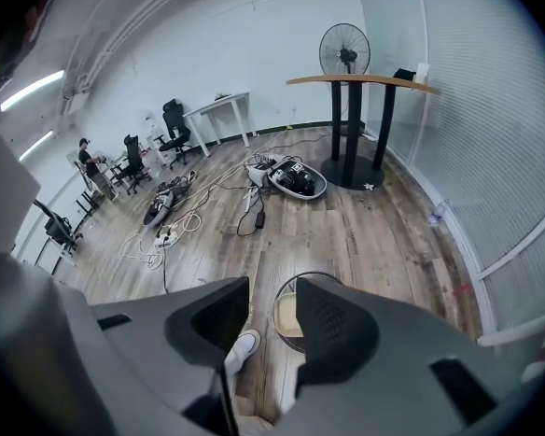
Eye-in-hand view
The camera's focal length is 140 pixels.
Query: Straight-line distance, the bin @ (x=287, y=288) to the point at (x=186, y=215), in mm? Reply in plain English.
Result: The estimated distance from the point at (x=186, y=215) to the bin @ (x=287, y=288) is 1056 mm.
